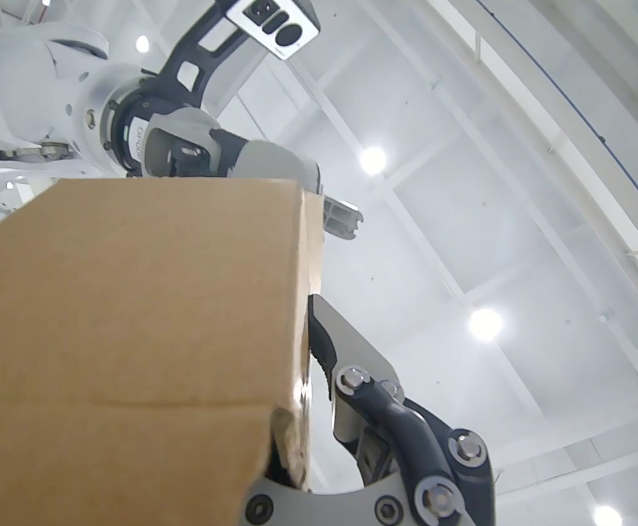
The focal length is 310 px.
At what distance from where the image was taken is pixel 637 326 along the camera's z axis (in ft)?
13.25

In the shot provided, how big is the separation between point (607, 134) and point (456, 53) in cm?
235.9

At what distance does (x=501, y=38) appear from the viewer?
4.07m

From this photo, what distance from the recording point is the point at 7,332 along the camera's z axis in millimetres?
68

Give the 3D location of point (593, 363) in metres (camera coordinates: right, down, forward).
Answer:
(4.311, 1.538, 4.385)

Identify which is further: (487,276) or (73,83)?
(487,276)

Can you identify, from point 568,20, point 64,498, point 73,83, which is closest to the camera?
point 64,498

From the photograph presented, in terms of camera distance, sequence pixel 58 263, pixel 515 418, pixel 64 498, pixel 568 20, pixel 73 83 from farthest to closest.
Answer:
pixel 515 418 > pixel 568 20 > pixel 73 83 > pixel 58 263 > pixel 64 498

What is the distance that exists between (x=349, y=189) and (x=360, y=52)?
2.21 metres

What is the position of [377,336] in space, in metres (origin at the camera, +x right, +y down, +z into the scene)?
(1.196, 1.510, 6.155)

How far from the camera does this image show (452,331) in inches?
216.96

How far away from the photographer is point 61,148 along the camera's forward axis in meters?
0.23

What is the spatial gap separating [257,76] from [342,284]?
4319 mm

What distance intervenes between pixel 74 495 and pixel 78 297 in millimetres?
48

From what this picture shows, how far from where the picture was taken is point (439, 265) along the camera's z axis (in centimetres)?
531.1

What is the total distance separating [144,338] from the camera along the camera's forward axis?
6.8 centimetres

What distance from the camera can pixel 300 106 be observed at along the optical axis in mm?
5896

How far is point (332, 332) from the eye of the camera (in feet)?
0.33

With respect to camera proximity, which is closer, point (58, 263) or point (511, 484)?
point (58, 263)

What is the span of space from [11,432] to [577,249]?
228.96 inches

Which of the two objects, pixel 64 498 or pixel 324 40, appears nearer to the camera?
pixel 64 498

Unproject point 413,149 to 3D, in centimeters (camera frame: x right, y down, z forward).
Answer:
(158.9, -189.8, 531.0)

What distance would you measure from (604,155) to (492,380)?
3873 mm
